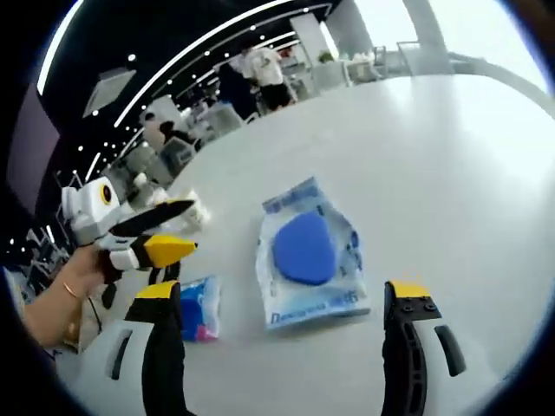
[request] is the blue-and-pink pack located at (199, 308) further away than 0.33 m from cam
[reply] No.
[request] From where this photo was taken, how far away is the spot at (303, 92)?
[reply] Around 2.49 m.
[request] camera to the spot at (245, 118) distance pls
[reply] Around 2.18 m.
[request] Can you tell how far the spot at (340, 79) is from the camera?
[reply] Around 1.64 m.
